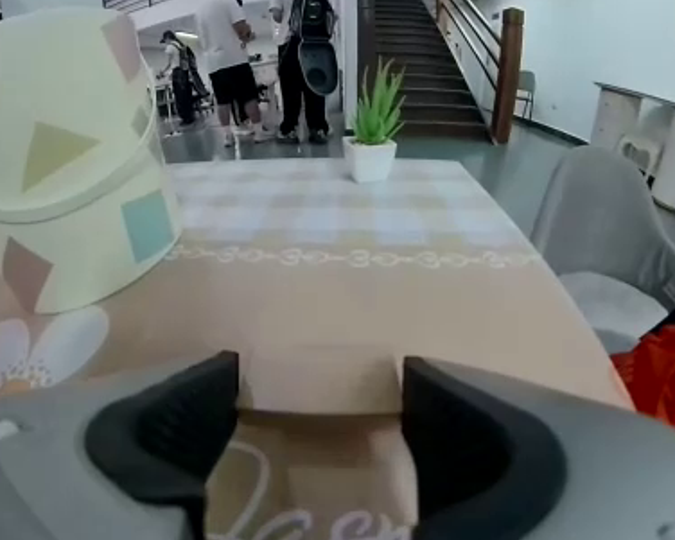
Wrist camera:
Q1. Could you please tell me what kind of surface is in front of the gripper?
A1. It is a table with a beige covering that has a pale checked band and a white chain-like pattern.

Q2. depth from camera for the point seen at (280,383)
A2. Roughly 4.8 inches

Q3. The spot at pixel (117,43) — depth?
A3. Roughly 4.1 inches

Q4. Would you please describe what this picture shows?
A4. A gripper with dark fingertips is over a covered table holding a small potted green plant and a pale container with colourful shapes, with a grey chair, a staircase and several people beyond it.

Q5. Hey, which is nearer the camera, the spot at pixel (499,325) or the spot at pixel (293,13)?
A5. The spot at pixel (499,325)

